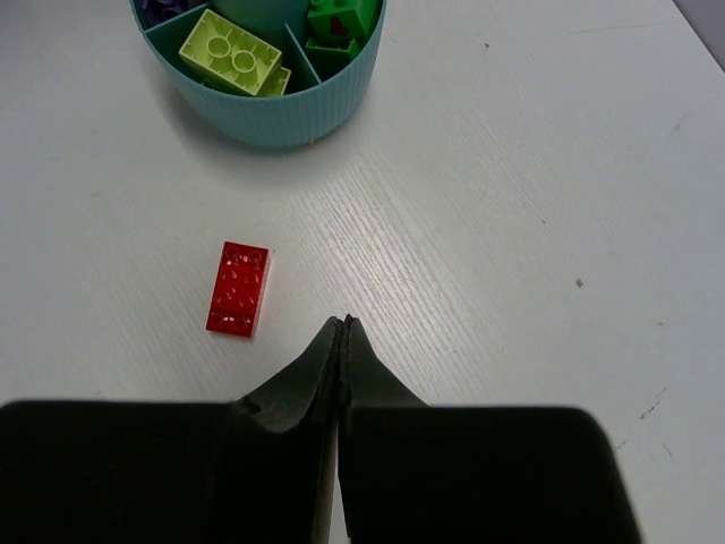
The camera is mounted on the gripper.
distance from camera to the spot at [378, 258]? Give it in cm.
Approximately 33.4 cm

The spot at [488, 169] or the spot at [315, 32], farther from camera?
The spot at [488, 169]

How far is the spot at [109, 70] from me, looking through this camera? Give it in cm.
Approximately 33.5 cm

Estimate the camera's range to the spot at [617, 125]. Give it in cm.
Approximately 36.1 cm

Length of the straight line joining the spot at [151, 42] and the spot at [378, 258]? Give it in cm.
Approximately 19.7 cm

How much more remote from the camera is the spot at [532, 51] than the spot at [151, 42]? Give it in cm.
Approximately 11.5 cm

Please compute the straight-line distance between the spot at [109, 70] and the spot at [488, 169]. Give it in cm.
Approximately 30.2 cm

